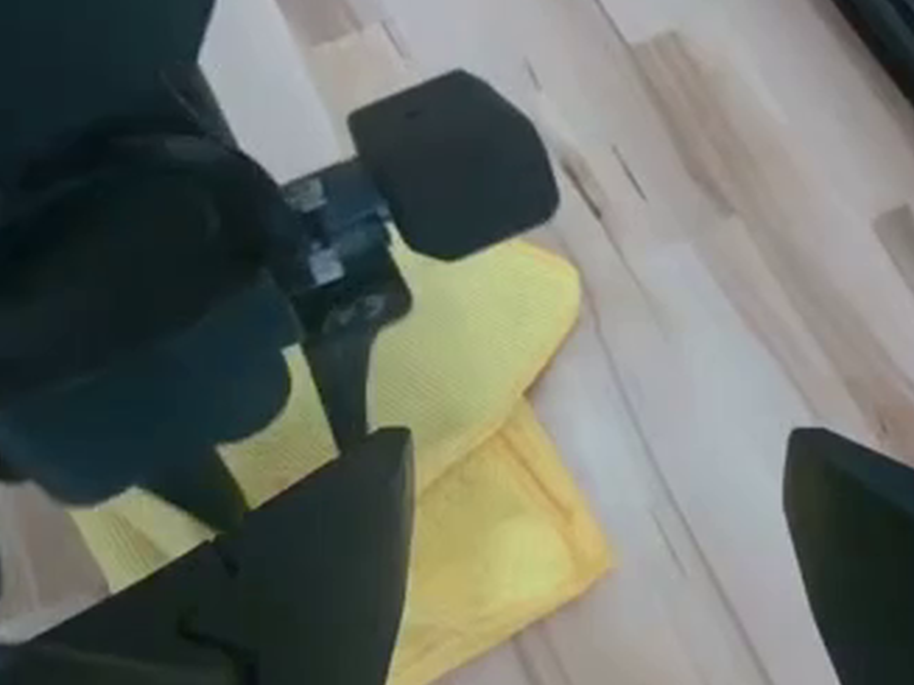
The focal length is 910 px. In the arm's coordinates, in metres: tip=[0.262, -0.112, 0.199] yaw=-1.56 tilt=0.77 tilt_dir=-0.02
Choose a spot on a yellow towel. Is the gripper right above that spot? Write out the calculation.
Yellow towel: pixel (507, 538)
Where the gripper would land: (527, 610)
Gap right in the image ≈ -0.007 m
Gap up in the image ≈ 0.024 m
Image right, in the arm's axes = (cos(yaw), sin(yaw)) = (cos(-1.56), sin(-1.56)) = (0.011, -1.000)
Image up, in the arm's axes = (-sin(yaw), cos(yaw)) = (1.000, 0.011)
Move = gap right * image right + gap up * image up = -0.007 * (0.011, -1.000) + 0.024 * (1.000, 0.011) = (0.024, 0.007) m
Goal = tip + move = (0.262, -0.112) + (0.024, 0.007) = (0.286, -0.105) m
Length of the move = sqrt(0.024^2 + 0.007^2) = 0.025 m
Lined up (within 0.02 m)? 0.025 >= 0.02, so no
